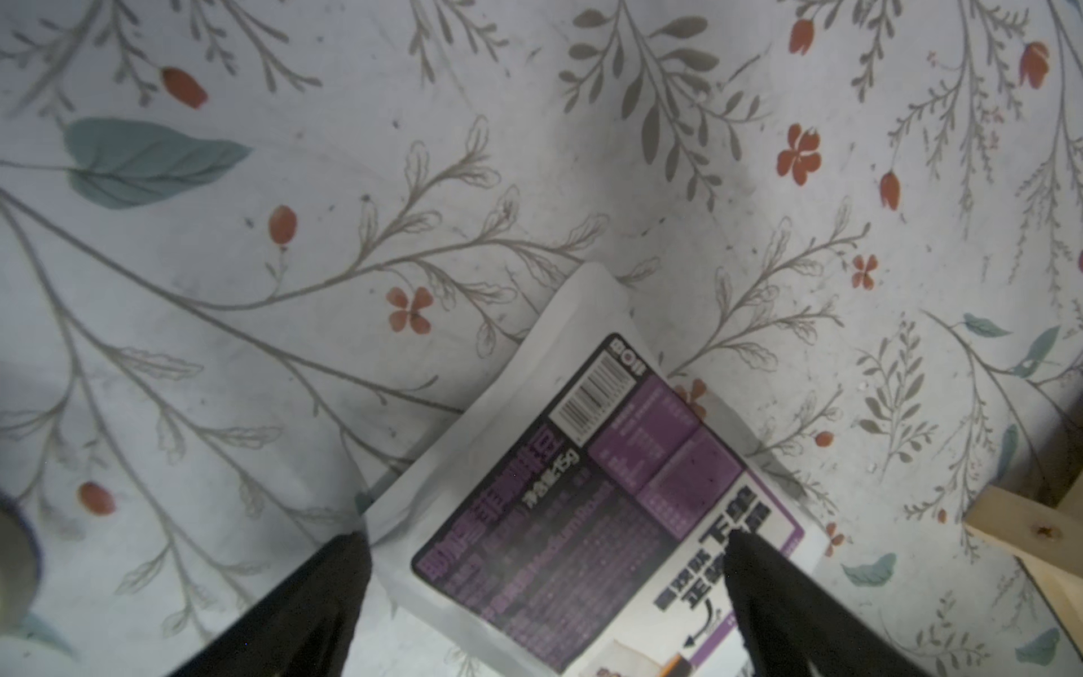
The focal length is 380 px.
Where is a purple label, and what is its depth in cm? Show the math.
Position in the image: (656, 421)
Endpoints: (607, 472), (678, 397)
Size in the image = sqrt((678 - 607)^2 + (472 - 397)^2) = 103 px
Physical size ≈ 2.6 cm
Distance from the camera = focal length * physical size / size in the image = 380 * 2.6 / 103 = 9.6 cm
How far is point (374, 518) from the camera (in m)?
0.10
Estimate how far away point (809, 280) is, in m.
0.12
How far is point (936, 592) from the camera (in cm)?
15.9
